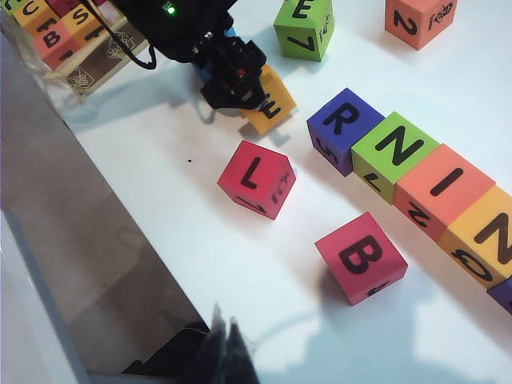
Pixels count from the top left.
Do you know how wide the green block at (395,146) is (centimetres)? The green block at (395,146) measures 6.5 centimetres across.
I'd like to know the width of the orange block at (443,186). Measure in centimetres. The span of the orange block at (443,186) from edge to edge is 6.3 centimetres.
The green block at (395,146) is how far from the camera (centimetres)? Along the camera's viewing axis, the green block at (395,146) is 30.7 centimetres out.
